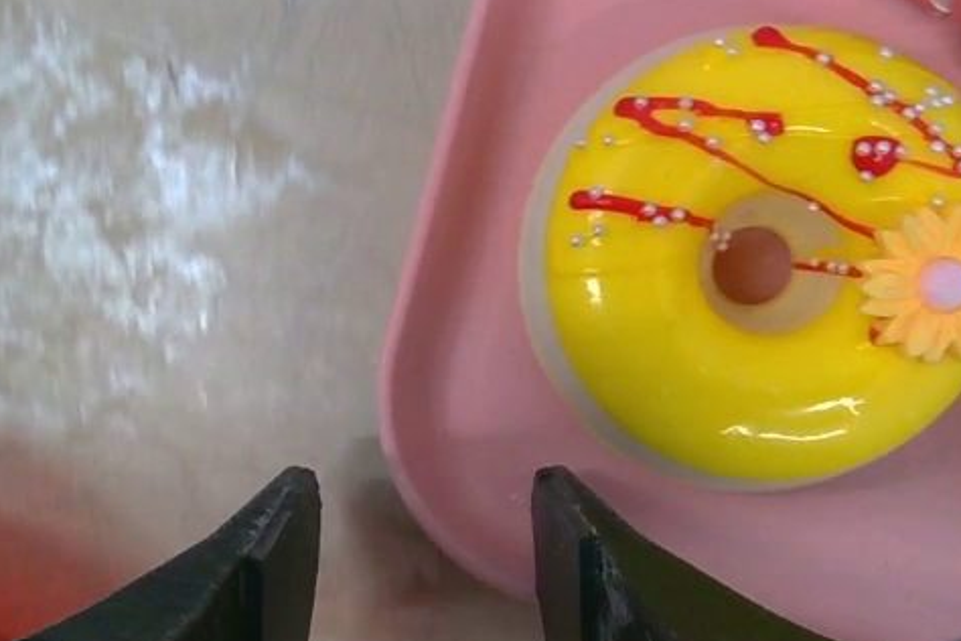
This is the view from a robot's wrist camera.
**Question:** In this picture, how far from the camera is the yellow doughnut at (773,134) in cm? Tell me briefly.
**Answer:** 11.6 cm.

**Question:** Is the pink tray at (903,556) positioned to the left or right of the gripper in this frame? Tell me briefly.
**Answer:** From what I can see, right.

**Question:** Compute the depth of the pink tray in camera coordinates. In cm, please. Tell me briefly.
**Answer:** Somewhere near 14.6 cm.

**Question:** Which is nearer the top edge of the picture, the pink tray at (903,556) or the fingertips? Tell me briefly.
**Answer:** The fingertips are closer to the top edge than the pink tray at (903,556).

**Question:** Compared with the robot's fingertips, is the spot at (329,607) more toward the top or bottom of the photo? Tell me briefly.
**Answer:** The spot at (329,607) is nearer the bottom of the photo than the robot's fingertips.

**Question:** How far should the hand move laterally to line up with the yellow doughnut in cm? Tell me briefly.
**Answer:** 4.7 cm to the right or so.

